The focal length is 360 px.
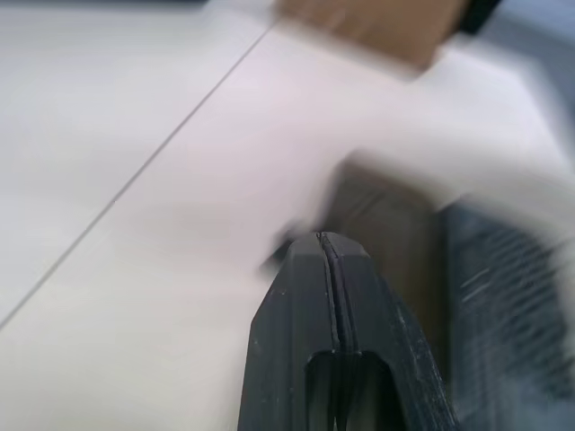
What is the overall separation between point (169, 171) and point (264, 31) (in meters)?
0.262

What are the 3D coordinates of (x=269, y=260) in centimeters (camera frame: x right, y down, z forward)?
(-1.0, 2.3, 19.2)

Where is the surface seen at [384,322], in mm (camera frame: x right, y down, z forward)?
(17, 19, 62)

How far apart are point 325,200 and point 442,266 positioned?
8.2cm

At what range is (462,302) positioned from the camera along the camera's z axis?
19.5 cm

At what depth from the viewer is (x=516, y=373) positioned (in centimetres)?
17.1

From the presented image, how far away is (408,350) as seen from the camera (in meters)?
0.059

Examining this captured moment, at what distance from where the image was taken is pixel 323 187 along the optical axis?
0.785ft

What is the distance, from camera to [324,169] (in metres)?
0.253

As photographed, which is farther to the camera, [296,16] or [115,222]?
[296,16]

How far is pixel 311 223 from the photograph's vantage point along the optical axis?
0.705 ft

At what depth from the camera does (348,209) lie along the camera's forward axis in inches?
9.01

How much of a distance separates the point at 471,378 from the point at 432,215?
0.379ft

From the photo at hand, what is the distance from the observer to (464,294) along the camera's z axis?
0.199 metres

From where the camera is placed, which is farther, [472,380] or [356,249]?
[472,380]

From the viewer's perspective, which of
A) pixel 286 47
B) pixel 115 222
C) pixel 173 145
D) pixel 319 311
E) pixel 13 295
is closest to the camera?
pixel 319 311

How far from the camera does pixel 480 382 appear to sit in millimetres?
163

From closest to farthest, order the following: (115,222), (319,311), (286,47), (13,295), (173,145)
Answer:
1. (319,311)
2. (13,295)
3. (115,222)
4. (173,145)
5. (286,47)

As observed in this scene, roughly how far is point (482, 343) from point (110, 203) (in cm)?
21.2

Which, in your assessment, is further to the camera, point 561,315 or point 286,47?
point 286,47

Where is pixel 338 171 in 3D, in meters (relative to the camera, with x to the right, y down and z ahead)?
(0.036, -0.033, 0.255)

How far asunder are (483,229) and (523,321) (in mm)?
68

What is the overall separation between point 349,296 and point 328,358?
0.041ft
